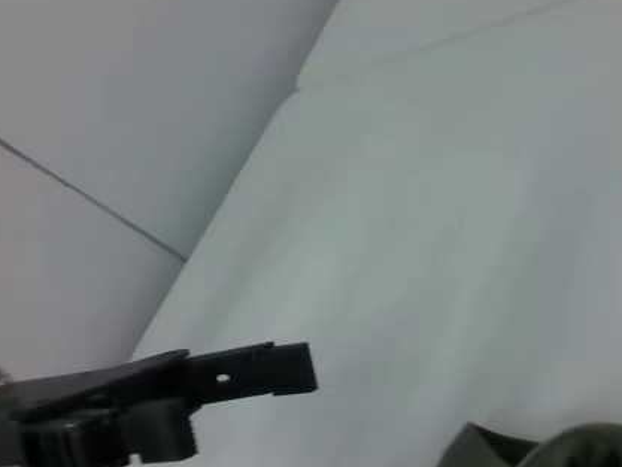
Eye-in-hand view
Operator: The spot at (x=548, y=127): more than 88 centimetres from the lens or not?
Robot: nope
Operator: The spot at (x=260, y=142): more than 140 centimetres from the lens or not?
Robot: nope
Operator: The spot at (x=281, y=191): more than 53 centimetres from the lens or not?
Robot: yep
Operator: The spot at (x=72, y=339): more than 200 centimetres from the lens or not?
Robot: nope
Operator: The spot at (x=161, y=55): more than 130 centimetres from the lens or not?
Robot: nope
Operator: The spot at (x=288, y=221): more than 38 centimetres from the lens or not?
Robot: yep
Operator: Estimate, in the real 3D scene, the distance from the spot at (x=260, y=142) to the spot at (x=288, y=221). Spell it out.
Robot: nineteen centimetres
